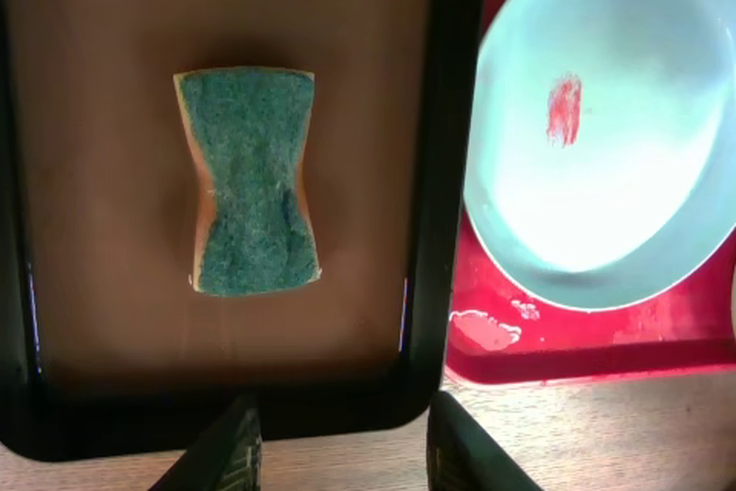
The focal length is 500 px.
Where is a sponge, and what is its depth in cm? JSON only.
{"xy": [252, 183], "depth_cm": 19.6}
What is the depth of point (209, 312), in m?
0.236
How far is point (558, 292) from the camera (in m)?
0.268
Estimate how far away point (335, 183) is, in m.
0.235
